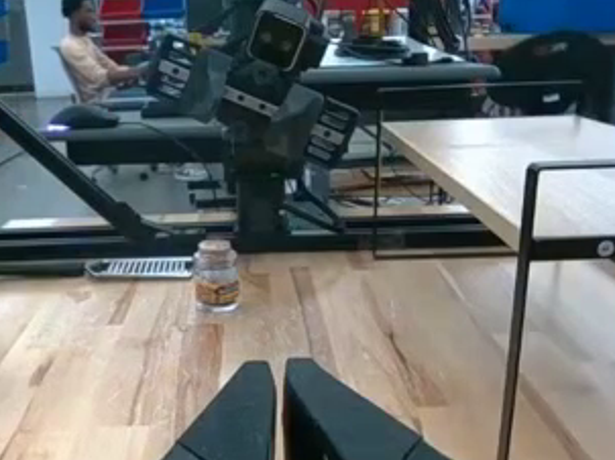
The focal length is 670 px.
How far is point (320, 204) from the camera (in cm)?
78.9
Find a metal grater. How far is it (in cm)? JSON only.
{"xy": [151, 267], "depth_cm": 72.0}
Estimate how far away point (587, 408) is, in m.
0.432
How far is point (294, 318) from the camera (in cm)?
59.0
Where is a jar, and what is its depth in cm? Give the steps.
Position in the image: (214, 257)
Edge pixels: (216, 241), (216, 310)
Apparent span = 310 - 241 = 69 px
Real span ≈ 6.3 cm
Distance from the camera = focal length · real span / apparent span = 670 · 6.3 / 69 = 61.2 cm
